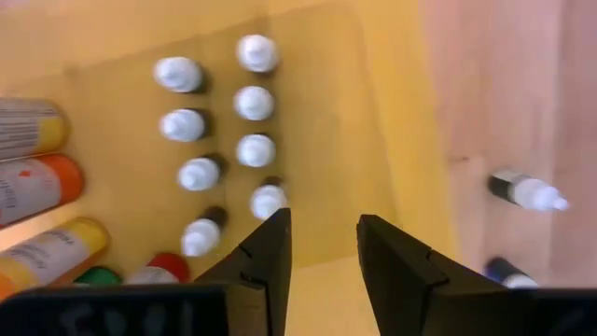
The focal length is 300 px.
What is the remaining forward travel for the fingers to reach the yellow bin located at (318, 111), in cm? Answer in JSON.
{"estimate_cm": 10.0}
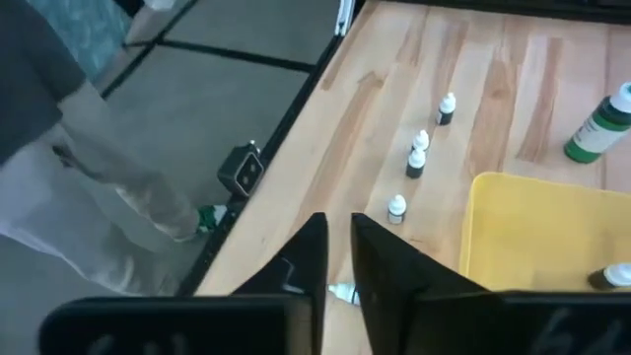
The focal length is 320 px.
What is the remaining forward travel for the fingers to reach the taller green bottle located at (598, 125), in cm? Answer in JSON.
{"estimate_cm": 22.4}
